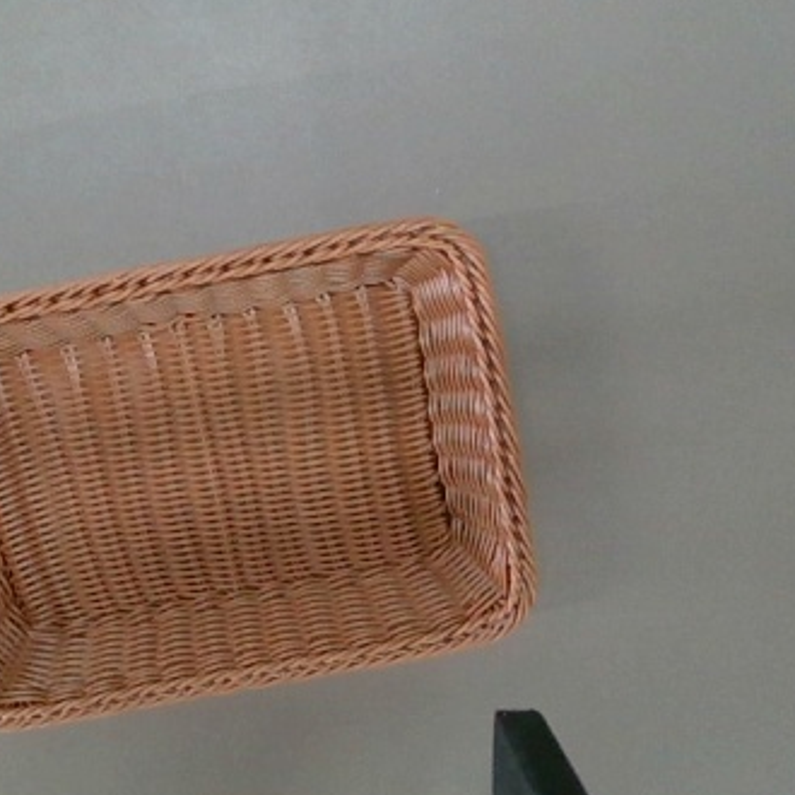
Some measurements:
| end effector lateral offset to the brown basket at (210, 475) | 32 millimetres to the left |
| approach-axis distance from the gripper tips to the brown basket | 399 millimetres |
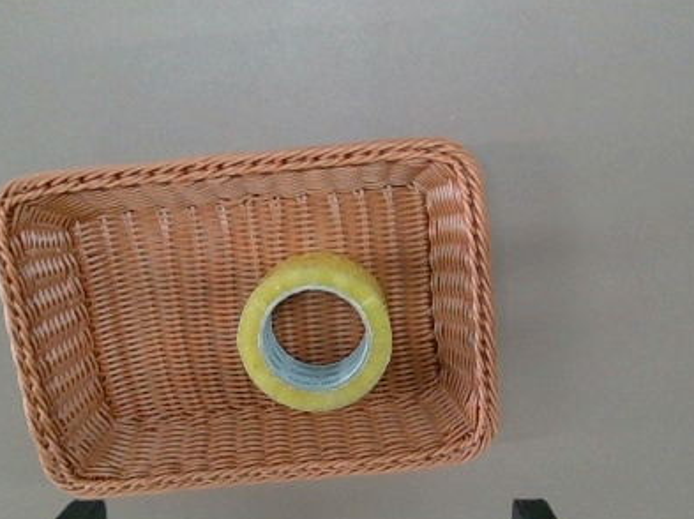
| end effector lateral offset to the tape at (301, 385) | 31 millimetres to the left |
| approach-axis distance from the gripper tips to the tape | 344 millimetres |
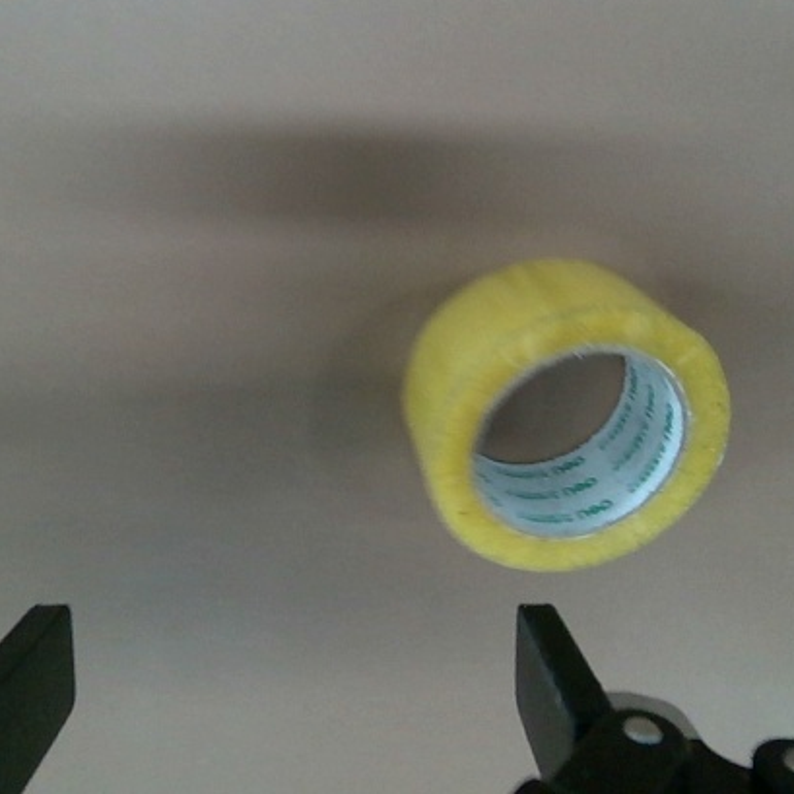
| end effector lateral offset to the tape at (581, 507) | 102 millimetres to the right |
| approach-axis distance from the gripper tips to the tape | 127 millimetres |
